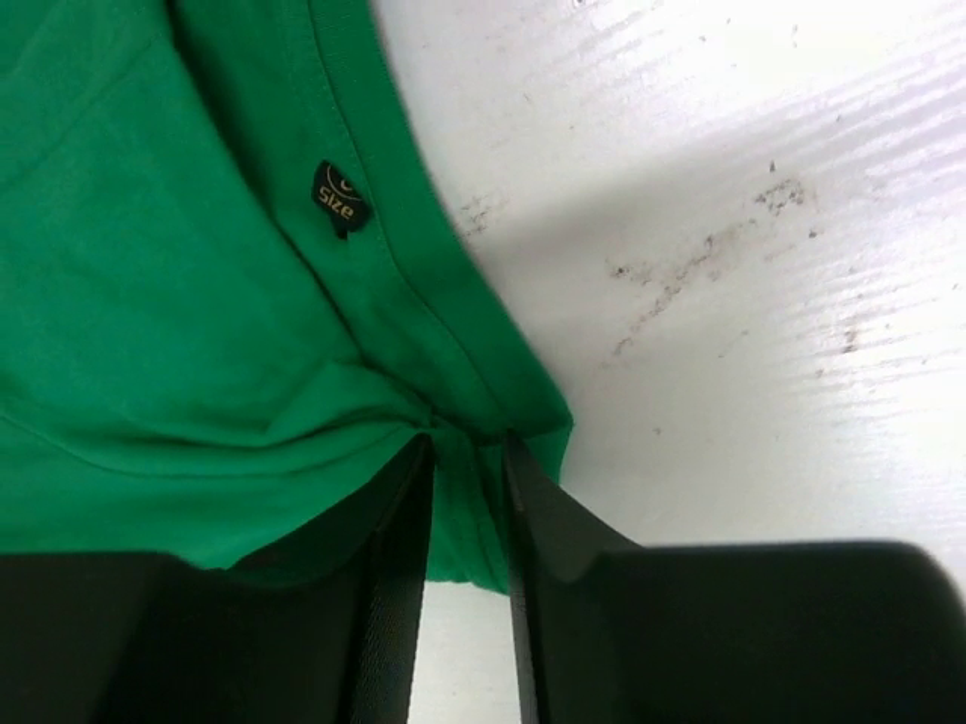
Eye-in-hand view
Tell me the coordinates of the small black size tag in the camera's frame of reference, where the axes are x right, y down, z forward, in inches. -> -1.4, -1.6, 5.7
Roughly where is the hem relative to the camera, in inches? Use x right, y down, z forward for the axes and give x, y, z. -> -0.3, 1.5, 6.6
